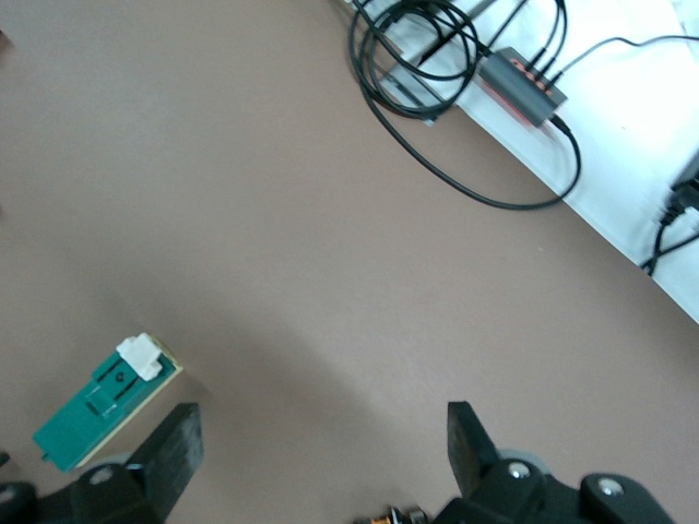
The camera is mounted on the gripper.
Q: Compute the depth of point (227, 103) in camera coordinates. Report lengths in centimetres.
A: 45.8 cm
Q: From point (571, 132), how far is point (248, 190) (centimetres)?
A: 37.1 cm
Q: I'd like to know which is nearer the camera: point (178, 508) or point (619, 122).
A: Point (178, 508)
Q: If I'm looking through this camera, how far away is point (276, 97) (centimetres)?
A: 46.3 cm
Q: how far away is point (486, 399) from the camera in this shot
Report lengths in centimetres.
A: 41.2 cm
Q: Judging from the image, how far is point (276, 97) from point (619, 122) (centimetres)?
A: 39.7 cm
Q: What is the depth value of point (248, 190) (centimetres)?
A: 43.9 cm
